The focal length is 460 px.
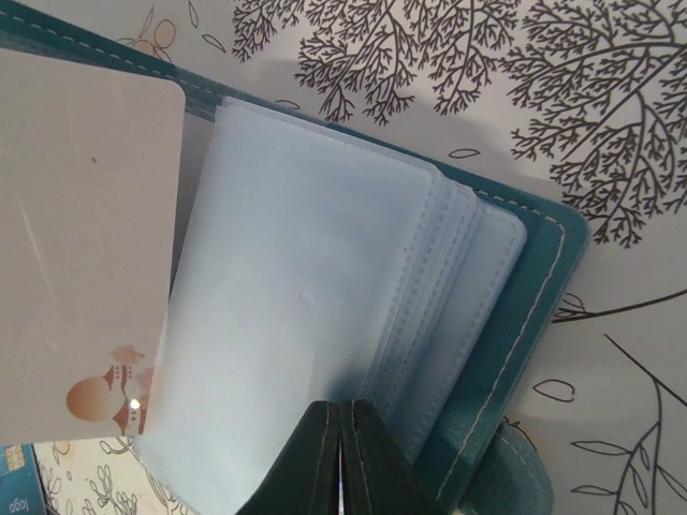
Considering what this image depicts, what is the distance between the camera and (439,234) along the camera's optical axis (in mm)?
83

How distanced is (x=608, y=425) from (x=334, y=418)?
0.05 metres

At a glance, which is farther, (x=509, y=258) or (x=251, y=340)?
(x=251, y=340)

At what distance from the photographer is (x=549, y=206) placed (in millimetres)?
84

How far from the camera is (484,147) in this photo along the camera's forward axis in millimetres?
91

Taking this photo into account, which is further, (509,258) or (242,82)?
(242,82)

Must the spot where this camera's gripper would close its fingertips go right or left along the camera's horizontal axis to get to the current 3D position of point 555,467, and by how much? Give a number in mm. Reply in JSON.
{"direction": "right", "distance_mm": 39}

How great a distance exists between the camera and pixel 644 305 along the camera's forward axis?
7.9 centimetres

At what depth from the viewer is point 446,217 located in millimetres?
83

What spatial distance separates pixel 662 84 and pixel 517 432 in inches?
2.65

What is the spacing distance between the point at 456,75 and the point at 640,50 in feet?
0.10

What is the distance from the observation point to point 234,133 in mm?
97

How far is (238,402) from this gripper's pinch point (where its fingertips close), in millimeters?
26

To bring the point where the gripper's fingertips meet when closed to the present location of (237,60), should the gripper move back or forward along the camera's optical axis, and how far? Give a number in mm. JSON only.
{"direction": "forward", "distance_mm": 24}

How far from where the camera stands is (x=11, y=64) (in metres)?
0.08

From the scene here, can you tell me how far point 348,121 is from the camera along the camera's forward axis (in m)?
0.10

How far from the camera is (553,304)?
0.267ft

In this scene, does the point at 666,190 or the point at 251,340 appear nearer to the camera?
the point at 666,190

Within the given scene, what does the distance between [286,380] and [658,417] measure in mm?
69

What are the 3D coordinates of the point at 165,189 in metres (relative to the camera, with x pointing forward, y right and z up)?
(0.097, -0.038, 0.014)

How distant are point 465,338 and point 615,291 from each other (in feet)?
0.09

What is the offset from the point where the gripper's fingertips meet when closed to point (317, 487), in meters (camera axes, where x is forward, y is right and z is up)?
(-0.034, -0.004, 0.004)

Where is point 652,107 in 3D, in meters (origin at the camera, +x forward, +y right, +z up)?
(0.078, 0.052, 0.025)

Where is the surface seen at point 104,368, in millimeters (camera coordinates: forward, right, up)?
(104, -55, -25)

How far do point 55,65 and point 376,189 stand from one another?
0.203 ft
